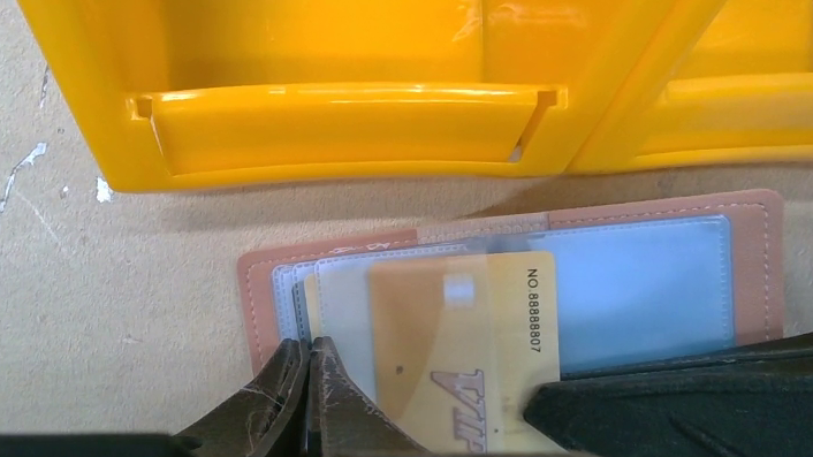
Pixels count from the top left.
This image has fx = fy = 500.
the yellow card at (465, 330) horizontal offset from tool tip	Right: 5 centimeters.
